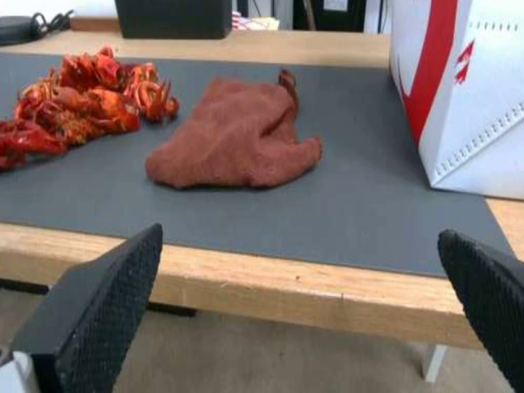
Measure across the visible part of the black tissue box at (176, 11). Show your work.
True size ≈ 24.7 cm
Edge pixels: (117, 11), (231, 11)
Apparent size = 231 − 117 = 114 px
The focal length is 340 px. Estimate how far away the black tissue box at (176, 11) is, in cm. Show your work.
Depth = focal length × true size / apparent size = 340 × 24.7 / 114 = 73.7 cm
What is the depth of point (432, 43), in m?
0.288
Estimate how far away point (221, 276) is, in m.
0.217
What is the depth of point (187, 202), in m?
0.275
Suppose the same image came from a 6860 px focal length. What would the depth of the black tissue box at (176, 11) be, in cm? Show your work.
Depth = focal length × true size / apparent size = 6860 × 24.7 / 114 = 1486.3 cm
